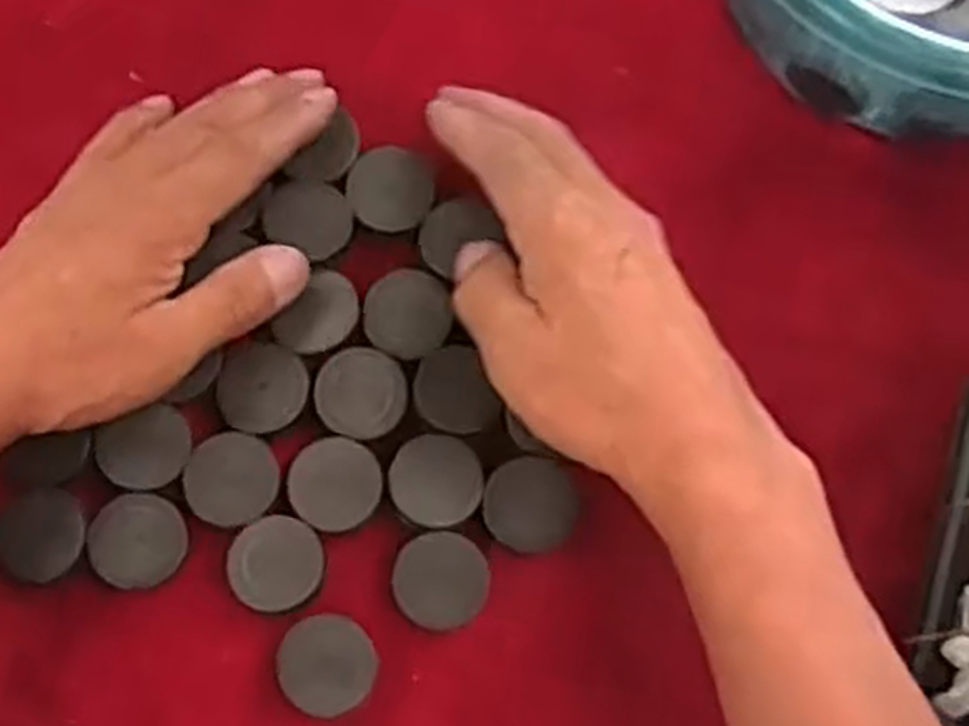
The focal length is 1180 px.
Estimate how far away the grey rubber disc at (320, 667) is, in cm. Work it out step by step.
Opposite edges: (326, 612), (326, 721)
True span ~ 3.6 cm
Span in pixels = 721 - 612 = 109 px
Depth = focal length * true span / span in pixels = 1180 * 3.6 / 109 = 39.0 cm
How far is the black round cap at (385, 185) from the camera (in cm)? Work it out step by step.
Opposite edges: (344, 190), (436, 190)
True span ~ 3.4 cm
Span in pixels = 436 - 344 = 92 px
Depth = focal length * true span / span in pixels = 1180 * 3.4 / 92 = 43.6 cm
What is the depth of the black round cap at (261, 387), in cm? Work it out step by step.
Opposite edges: (261, 339), (261, 435)
True span ~ 3.4 cm
Span in pixels = 435 - 339 = 96 px
Depth = focal length * true span / span in pixels = 1180 * 3.4 / 96 = 41.8 cm
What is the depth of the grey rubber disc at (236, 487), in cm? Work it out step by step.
Opposite edges: (230, 430), (230, 532)
True span ~ 3.5 cm
Span in pixels = 532 - 430 = 102 px
Depth = focal length * true span / span in pixels = 1180 * 3.5 / 102 = 40.5 cm
